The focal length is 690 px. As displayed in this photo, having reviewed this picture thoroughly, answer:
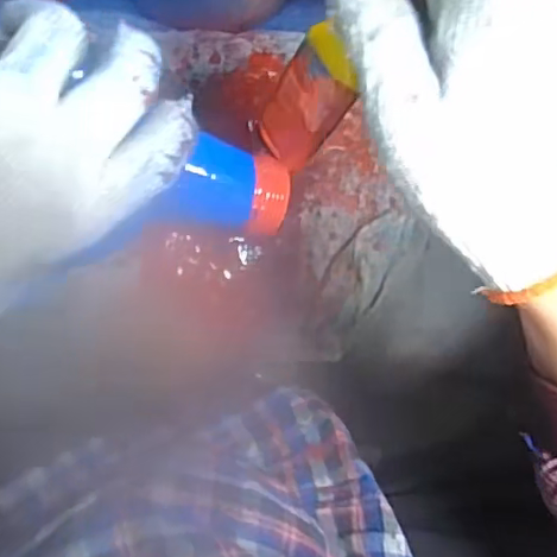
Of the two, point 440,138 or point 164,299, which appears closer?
point 440,138

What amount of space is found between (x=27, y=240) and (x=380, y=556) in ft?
0.866

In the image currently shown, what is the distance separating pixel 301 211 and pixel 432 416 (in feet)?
0.806

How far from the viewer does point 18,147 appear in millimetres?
211

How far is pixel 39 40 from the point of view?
217mm

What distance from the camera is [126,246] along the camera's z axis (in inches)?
27.68

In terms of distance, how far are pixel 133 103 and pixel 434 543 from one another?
59.5 centimetres

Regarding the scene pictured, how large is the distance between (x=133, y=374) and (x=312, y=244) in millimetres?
236

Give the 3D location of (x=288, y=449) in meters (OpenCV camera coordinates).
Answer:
(0.005, 0.111, 0.456)

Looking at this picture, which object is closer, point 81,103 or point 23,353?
point 81,103

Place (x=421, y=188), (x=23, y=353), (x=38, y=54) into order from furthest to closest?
(x=23, y=353) > (x=421, y=188) > (x=38, y=54)

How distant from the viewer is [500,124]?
24.3cm

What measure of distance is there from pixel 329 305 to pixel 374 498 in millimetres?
322

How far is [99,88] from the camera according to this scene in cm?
22.5

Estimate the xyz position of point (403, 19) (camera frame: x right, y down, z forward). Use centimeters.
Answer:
(4.3, -9.1, 24.1)

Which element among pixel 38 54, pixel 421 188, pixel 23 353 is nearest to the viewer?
pixel 38 54

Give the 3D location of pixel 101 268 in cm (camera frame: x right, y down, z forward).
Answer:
(-18.5, -1.0, 70.2)

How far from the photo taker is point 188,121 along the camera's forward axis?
0.261 meters

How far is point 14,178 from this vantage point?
0.695 feet

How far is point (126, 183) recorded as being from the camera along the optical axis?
237 millimetres

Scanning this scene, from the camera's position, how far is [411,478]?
0.712 metres

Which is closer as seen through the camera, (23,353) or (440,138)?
(440,138)

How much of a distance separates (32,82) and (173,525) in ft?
0.747
